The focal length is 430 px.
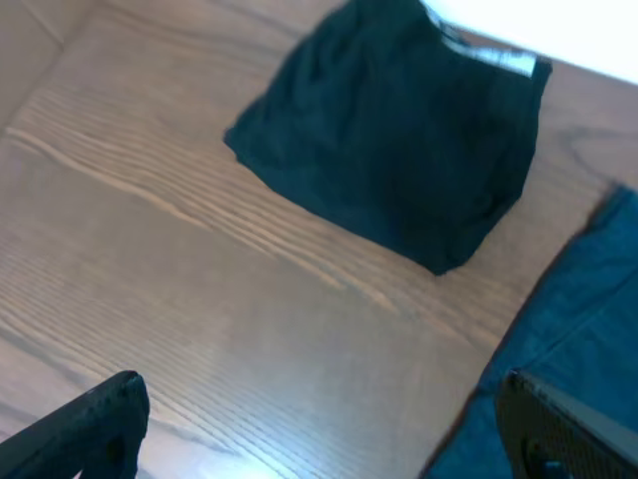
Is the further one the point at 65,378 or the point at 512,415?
the point at 65,378

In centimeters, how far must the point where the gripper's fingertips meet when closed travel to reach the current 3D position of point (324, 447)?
33.9

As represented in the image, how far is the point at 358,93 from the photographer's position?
1.506 ft

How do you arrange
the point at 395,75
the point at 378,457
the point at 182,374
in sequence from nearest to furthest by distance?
the point at 378,457
the point at 182,374
the point at 395,75

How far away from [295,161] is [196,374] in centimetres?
23.4

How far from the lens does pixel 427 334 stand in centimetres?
41.9

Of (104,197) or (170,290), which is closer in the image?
(170,290)

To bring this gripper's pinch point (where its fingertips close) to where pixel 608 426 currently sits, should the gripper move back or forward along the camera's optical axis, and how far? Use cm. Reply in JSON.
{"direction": "back", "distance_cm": 2.7}

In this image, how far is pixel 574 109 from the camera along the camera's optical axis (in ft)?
1.567

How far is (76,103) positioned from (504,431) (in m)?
0.589

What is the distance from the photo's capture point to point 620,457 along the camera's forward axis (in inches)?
2.37

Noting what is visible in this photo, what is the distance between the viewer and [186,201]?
1.568ft

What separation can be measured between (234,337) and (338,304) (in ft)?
0.356

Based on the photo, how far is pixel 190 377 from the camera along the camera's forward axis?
0.422m

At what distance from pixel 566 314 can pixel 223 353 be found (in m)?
0.336

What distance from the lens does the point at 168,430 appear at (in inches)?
16.11

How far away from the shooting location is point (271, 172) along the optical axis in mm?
445

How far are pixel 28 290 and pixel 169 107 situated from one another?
25.7 centimetres

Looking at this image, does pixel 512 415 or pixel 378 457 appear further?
pixel 378 457

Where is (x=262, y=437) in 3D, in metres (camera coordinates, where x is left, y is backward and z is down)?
(0.053, -0.402, 0.184)

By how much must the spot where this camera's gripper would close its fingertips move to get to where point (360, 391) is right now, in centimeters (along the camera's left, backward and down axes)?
(-4.0, -31.3, 11.0)

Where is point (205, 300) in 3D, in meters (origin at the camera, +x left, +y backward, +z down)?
(0.117, -0.444, 0.062)

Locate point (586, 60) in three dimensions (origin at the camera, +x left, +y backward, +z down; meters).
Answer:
(-0.305, -0.485, -0.203)

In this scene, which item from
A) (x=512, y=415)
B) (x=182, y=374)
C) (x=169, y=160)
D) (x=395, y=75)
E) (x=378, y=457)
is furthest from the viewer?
(x=169, y=160)

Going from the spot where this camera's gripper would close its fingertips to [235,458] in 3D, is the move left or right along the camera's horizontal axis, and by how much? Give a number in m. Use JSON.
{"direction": "left", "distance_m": 0.077}

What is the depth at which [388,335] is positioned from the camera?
1.380 ft

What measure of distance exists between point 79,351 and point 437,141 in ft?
1.388
